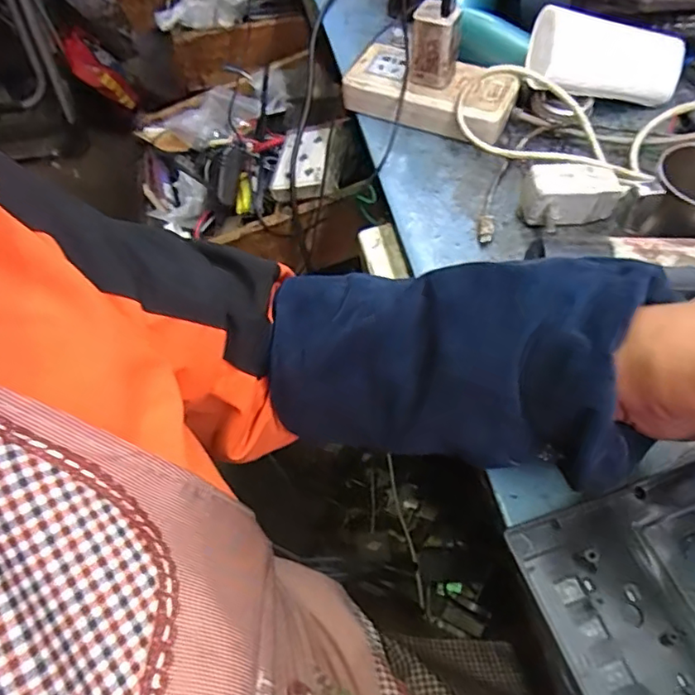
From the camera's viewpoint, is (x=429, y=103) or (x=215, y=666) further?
(x=429, y=103)

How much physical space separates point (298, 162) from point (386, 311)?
366mm

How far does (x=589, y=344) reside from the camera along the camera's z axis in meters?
0.253

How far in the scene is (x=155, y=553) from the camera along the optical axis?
230 millimetres

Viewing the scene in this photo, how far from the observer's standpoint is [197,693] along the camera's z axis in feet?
0.710

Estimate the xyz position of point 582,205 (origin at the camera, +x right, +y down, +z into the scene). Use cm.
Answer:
(17.9, -10.8, 44.0)

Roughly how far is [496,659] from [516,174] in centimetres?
49.2

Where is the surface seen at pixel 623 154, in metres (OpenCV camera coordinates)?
(0.240, -0.168, 0.504)

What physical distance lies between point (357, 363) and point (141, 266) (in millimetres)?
131

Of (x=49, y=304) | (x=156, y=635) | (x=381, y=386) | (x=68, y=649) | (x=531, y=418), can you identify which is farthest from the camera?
(x=381, y=386)

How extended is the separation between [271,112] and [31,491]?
2.237ft

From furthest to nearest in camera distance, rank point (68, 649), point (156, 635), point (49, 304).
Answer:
point (49, 304), point (156, 635), point (68, 649)

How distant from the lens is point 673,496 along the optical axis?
1.055 ft

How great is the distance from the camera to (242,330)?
0.348 m

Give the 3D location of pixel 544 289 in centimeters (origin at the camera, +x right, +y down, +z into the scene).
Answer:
(9.6, -2.8, 28.1)

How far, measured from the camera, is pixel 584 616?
289mm

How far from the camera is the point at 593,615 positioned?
29.0 centimetres

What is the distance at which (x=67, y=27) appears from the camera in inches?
65.36

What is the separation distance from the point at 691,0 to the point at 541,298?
0.457 metres

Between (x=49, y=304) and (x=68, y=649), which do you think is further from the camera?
(x=49, y=304)

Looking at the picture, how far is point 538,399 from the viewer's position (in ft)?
0.877

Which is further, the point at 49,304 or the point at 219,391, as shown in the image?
the point at 219,391

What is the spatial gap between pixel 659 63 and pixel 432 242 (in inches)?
10.51
